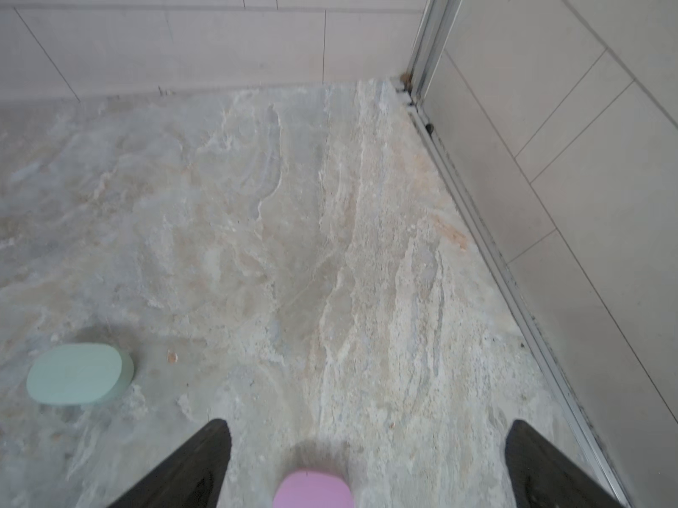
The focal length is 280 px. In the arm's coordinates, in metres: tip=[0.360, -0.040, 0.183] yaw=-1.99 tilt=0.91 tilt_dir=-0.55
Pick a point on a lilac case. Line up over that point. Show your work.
Lilac case: at (313, 490)
Where the gripper would land: (333, 419)
Offset right in the image ≈ -0.013 m
Offset up in the image ≈ -0.049 m
Image right, in the arm's axes = (cos(yaw), sin(yaw)) = (cos(-1.99), sin(-1.99)) = (-0.407, -0.913)
Image up, in the arm's axes = (-sin(yaw), cos(yaw)) = (0.913, -0.407)
Move = offset right · image right + offset up · image up = -0.013 · (-0.407, -0.913) + (-0.049) · (0.913, -0.407) = (-0.039, 0.032) m
Goal = tip + move = (0.360, -0.040) + (-0.039, 0.032) = (0.321, -0.008) m
Distance to move = √((-0.039)² + 0.032²) = 0.050 m
Lined up before moving (within 0.02 m)? 0.050 ≥ 0.02, so no
